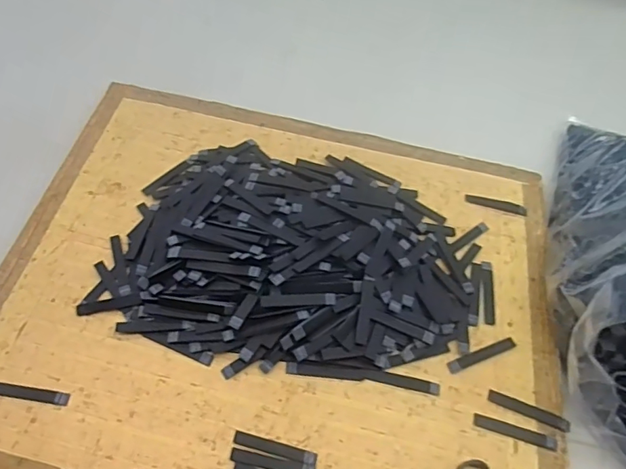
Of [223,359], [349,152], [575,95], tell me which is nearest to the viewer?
[223,359]

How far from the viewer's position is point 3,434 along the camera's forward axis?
33.5 cm

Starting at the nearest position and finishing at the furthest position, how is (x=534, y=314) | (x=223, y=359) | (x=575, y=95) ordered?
(x=223, y=359) → (x=534, y=314) → (x=575, y=95)

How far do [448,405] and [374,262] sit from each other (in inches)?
4.84

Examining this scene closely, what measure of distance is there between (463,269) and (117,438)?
0.314 meters

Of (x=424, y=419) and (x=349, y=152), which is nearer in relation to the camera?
(x=424, y=419)

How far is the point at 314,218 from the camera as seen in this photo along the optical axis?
1.443 feet

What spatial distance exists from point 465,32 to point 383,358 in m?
0.506

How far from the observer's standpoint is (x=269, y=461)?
0.351m

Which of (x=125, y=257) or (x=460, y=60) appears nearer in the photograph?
(x=125, y=257)

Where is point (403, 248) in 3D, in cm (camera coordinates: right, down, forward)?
(7.7, 1.2, 44.1)

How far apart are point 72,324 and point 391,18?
56.8 centimetres

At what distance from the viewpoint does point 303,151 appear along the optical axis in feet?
1.654

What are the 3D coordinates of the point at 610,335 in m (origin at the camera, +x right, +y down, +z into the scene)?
(0.224, 0.077, 0.401)

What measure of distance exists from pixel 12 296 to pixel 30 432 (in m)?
0.112

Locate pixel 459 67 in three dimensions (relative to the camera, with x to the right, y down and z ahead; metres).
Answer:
(0.194, -0.224, 0.687)

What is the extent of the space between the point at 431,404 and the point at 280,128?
0.984 ft

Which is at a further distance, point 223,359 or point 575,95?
point 575,95

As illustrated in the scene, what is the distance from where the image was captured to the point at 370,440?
0.369 m

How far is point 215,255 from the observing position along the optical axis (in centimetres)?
40.7

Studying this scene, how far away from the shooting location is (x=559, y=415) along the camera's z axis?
1.303 ft

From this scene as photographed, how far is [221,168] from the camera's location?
0.460 meters

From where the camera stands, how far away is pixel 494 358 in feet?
1.369
